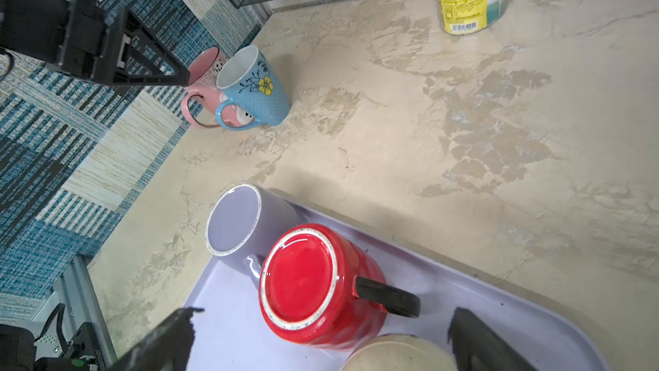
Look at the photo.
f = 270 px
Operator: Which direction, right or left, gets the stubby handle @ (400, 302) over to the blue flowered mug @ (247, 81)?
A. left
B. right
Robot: A
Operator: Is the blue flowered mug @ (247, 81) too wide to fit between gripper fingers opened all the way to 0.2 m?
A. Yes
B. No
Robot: B
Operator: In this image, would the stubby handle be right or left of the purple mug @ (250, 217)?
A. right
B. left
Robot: A
